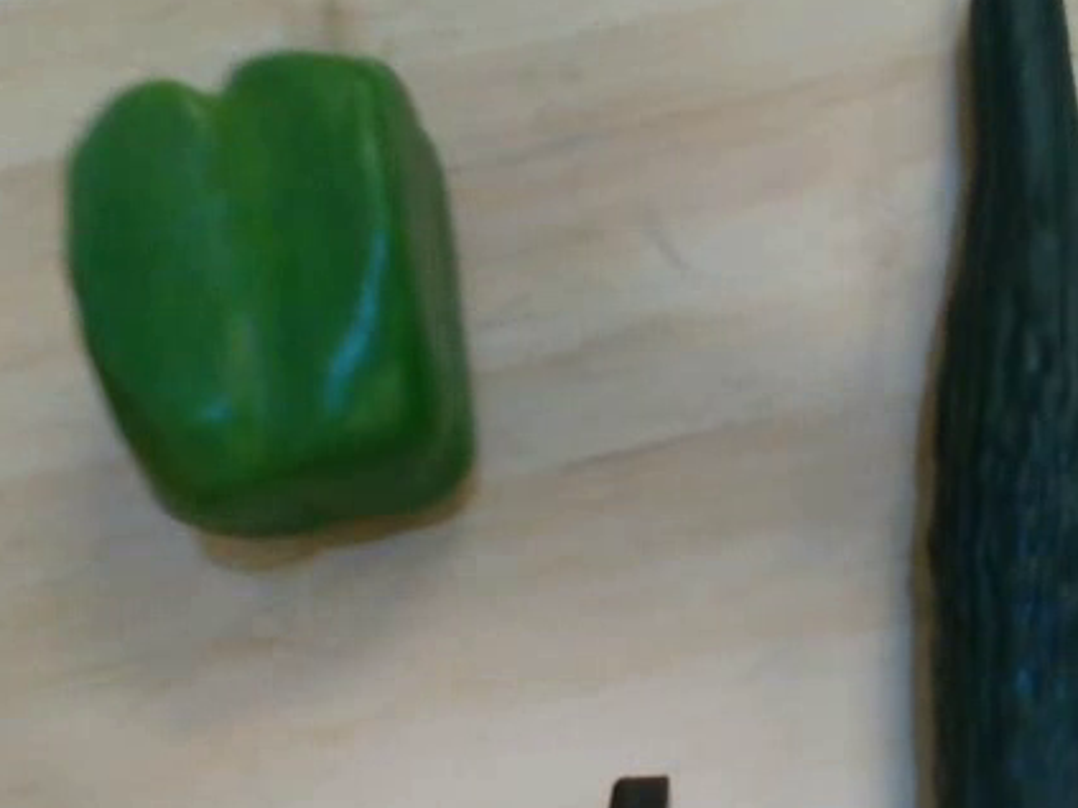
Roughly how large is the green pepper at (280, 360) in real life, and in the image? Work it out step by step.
Real size ≈ 8.7 cm
Opposite edges: (231, 77), (310, 529)
Size in pixels = sqrt((310 - 231)^2 + (529 - 77)^2) = 459 px
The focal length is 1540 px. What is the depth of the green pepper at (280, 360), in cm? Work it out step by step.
Distance from the camera = focal length * real size / size in pixels = 1540 * 8.7 / 459 = 29.2 cm
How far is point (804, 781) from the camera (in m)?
0.318
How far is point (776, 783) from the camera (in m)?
0.318
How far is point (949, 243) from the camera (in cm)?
34.1
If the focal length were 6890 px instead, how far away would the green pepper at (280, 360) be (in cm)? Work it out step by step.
Distance from the camera = focal length * real size / size in pixels = 6890 * 8.7 / 459 = 130.6 cm
